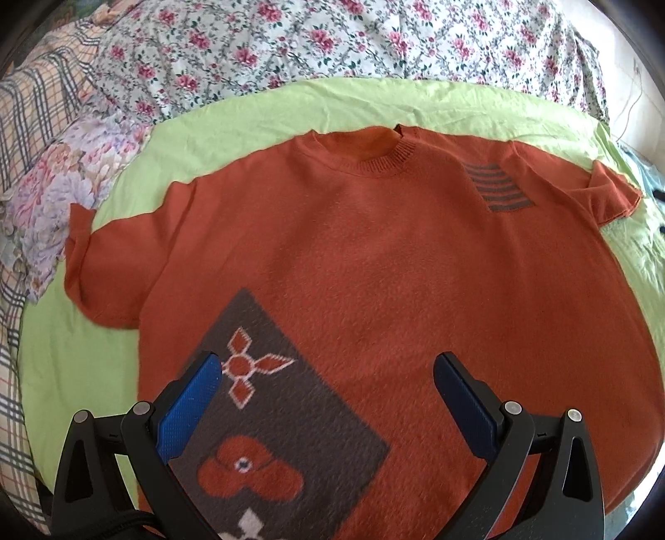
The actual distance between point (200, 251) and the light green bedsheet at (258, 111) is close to 31.6 cm.
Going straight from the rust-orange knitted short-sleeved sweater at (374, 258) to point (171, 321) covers 18.7 cm.
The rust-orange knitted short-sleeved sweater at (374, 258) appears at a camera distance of 21.7 cm.
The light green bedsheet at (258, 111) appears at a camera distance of 38.4 cm.
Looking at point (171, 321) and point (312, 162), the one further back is point (312, 162).
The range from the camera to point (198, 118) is 40.5 cm.
